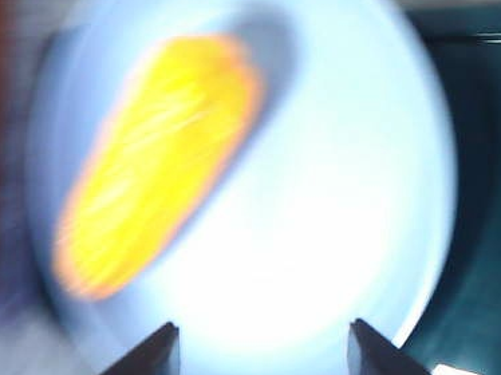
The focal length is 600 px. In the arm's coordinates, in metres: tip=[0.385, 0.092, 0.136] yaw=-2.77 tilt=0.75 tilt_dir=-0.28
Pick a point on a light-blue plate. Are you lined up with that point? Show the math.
Light-blue plate: at (322, 233)
Spot straight below the gripper: (423, 303)
Offset right in the image ≈ -0.046 m
Offset up in the image ≈ 0.021 m
Image right, in the arm's axes = (cos(yaw), sin(yaw)) = (cos(-2.77), sin(-2.77)) = (-0.932, -0.363)
Image up, in the arm's axes = (-sin(yaw), cos(yaw)) = (0.363, -0.932)
Move = offset right × image right + offset up × image up = -0.046 × (-0.932, -0.363) + 0.021 × (0.363, -0.932) = (0.050, -0.003) m
Goal = tip + move = (0.385, 0.092) + (0.050, -0.003) = (0.435, 0.089) m
Distance to move = √(0.050² + (-0.003)²) = 0.050 m
Lined up (within 0.02 m)? 0.050 ≥ 0.02, so no
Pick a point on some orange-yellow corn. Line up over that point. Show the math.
Orange-yellow corn: at (164, 149)
Spot straight below the gripper: (423, 303)
Offset right in the image ≈ -0.088 m
Offset up in the image ≈ 0.052 m
Image right, in the arm's axes = (cos(yaw), sin(yaw)) = (cos(-2.77), sin(-2.77)) = (-0.932, -0.363)
Image up, in the arm's axes = (-sin(yaw), cos(yaw)) = (0.363, -0.932)
Move = offset right × image right + offset up × image up = -0.088 × (-0.932, -0.363) + 0.052 × (0.363, -0.932) = (0.101, -0.017) m
Goal = tip + move = (0.385, 0.092) + (0.101, -0.017) = (0.486, 0.075) m
Distance to move = √(0.101² + (-0.017)²) = 0.102 m
Lined up before moving (within 0.02 m)? 0.102 ≥ 0.02, so no
